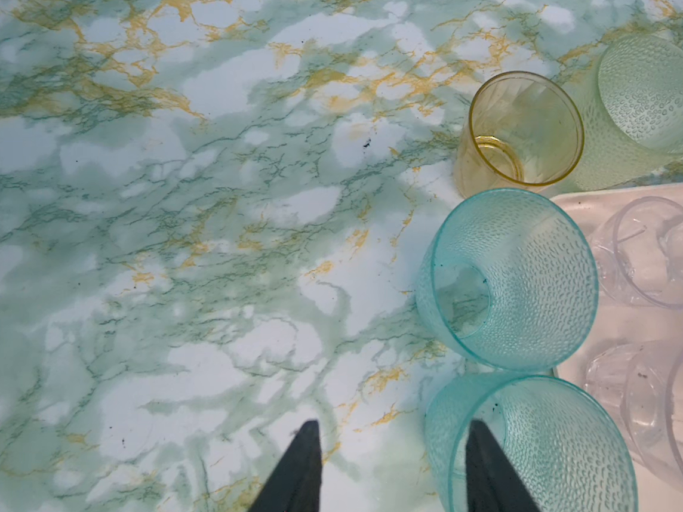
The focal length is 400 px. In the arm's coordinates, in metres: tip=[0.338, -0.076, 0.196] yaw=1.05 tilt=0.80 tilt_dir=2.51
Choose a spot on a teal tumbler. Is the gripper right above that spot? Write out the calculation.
Teal tumbler: at (547, 450)
Going straight down, the gripper lands at: (356, 387)
Offset right in the image: about 0.104 m
Offset up in the image: about -0.028 m
Image right, in the arm's axes = (cos(yaw), sin(yaw)) = (cos(1.05), sin(1.05)) = (0.498, 0.867)
Image up, in the arm's axes = (-sin(yaw), cos(yaw)) = (-0.867, 0.498)
Move = offset right * image right + offset up * image up = 0.104 * (0.498, 0.867) + (-0.028) * (-0.867, 0.498) = (0.076, 0.076) m
Target = tip + move = (0.338, -0.076) + (0.076, 0.076) = (0.414, 0.000) m
Distance to move = sqrt(0.076^2 + 0.076^2) = 0.107 m
Lined up (within 0.02 m)? 0.107 >= 0.02, so no
